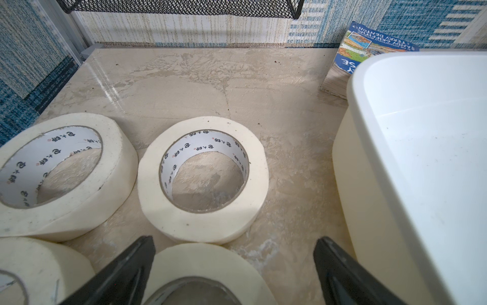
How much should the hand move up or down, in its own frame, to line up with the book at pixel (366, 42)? Up 10.9 cm
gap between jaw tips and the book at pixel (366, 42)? 38.2 cm
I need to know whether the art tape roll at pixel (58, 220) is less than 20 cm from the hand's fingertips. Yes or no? Yes
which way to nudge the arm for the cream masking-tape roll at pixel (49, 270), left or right Left
